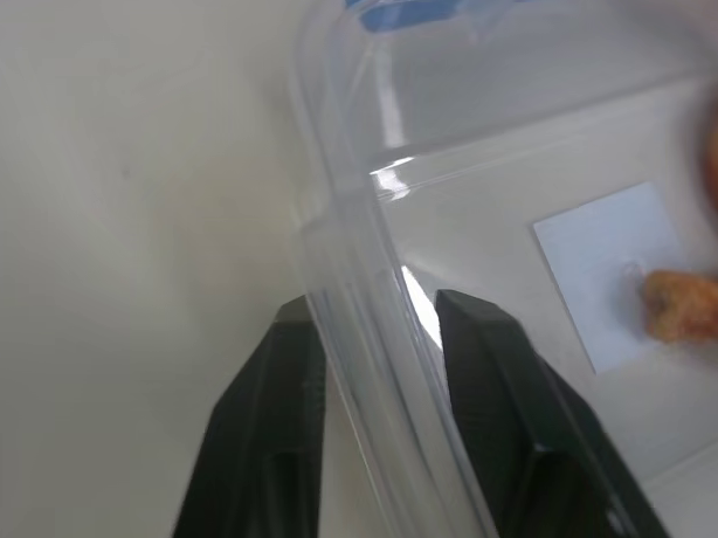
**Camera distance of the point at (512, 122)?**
Maybe 14.6cm.

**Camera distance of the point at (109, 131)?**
Maybe 12.1cm.

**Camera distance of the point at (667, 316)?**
Maybe 13.7cm.

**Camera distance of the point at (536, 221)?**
Maybe 14.2cm.

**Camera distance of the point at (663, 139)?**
Maybe 15.8cm.

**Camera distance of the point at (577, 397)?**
Maybe 6.7cm.

